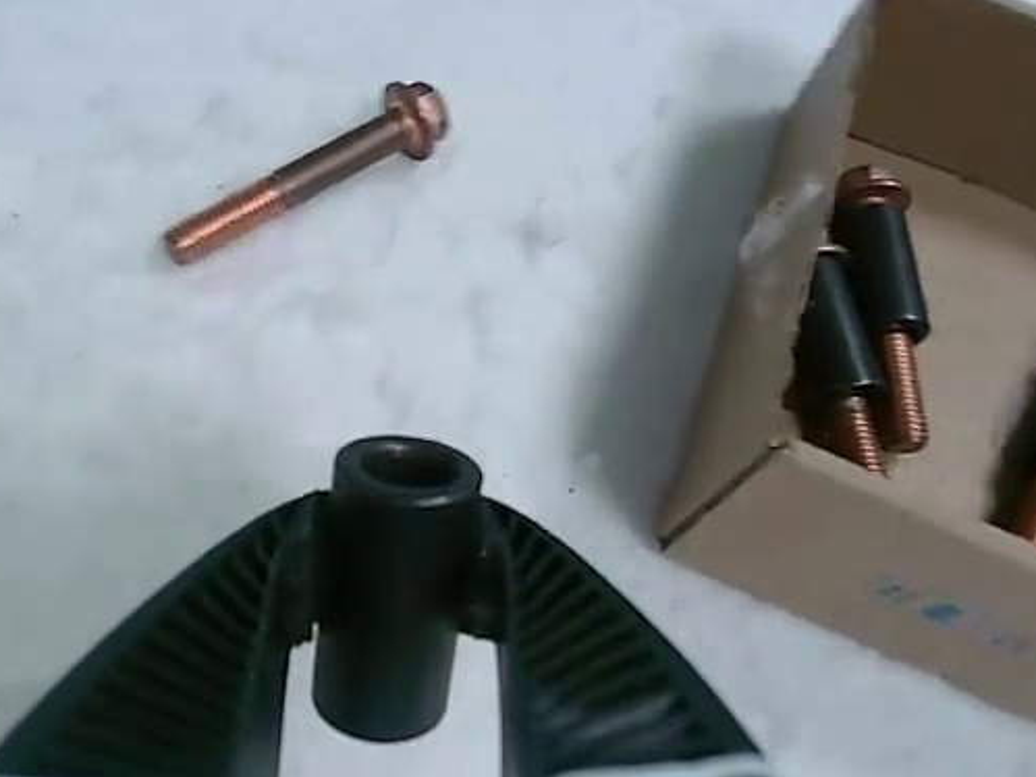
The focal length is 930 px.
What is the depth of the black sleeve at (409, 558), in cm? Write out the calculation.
Actual size ≈ 4.1 cm
Opposite edges: (409, 439), (409, 740)
Size in the image = 740 − 439 = 301 px
Distance = focal length × actual size / size in the image = 930 × 4.1 / 301 = 12.7 cm
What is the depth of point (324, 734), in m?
0.170
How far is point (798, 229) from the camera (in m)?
0.186
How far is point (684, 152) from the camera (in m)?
0.254
